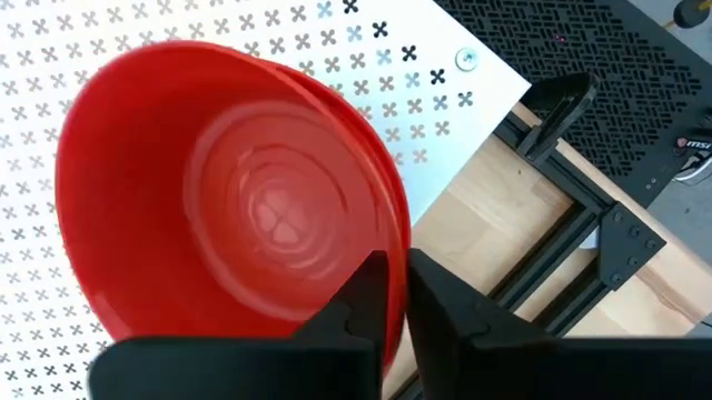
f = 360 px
Operator: Using depth, how far is the spot at pixel (x=445, y=346) from the spot at pixel (x=247, y=30)? Measure in centimeters.
Robot: That's roughly 13.2 cm.
Operator: How far back from the lens is the top bowl at (x=234, y=211)? Measure in centimeters.
Robot: The depth is 13.5 cm.
Operator: If you measured straight from the top bowl at (x=234, y=211) to the spot at pixel (x=555, y=123) with a ruler, what would you get? Measure in centimeters.
Robot: About 24.2 cm.
Operator: How far back from the lens is the spot at pixel (x=193, y=50)? Measure in centimeters.
Robot: Approximately 8.6 cm.
Operator: Is the spot at pixel (x=445, y=346) or is the spot at pixel (x=711, y=76) the farther one from the camera?
Robot: The spot at pixel (x=711, y=76), it's more distant.
Operator: Between the spot at pixel (x=36, y=359) and the spot at pixel (x=555, y=123), what's closest to the camera?
Robot: The spot at pixel (x=36, y=359), by the look of it.
